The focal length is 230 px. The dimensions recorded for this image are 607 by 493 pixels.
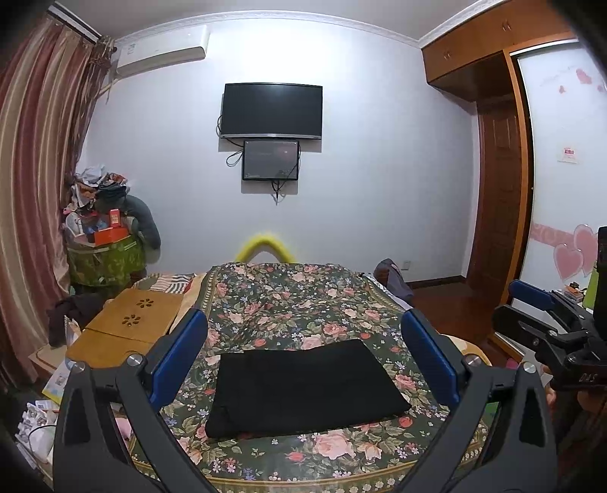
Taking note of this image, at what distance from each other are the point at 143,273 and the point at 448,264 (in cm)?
297.0

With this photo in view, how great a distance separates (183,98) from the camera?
1377 millimetres

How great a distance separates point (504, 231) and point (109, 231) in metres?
3.26

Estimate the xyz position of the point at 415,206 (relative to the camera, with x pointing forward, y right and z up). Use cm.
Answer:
(193.1, 101.7, 35.8)

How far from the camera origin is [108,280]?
3.794ft

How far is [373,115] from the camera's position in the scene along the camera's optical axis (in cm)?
165.7

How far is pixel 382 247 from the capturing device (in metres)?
1.97

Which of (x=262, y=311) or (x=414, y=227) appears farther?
(x=414, y=227)

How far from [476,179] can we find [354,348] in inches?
98.95

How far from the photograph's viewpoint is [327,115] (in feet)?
5.27

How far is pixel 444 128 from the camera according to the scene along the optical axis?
1789 mm

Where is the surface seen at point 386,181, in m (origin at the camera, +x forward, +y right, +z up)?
(1.821, 0.686, 0.540)

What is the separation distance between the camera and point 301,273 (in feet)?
3.44

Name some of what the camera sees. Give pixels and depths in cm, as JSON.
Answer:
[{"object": "bed", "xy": [288, 303], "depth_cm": 83.9}, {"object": "black garment", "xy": [307, 391], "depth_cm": 34.0}, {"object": "wooden lap tray", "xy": [133, 322], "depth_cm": 62.7}]

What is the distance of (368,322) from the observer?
624mm

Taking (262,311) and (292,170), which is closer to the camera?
(262,311)

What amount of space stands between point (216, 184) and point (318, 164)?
2.569 ft

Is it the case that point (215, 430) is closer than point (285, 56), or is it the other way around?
point (215, 430)
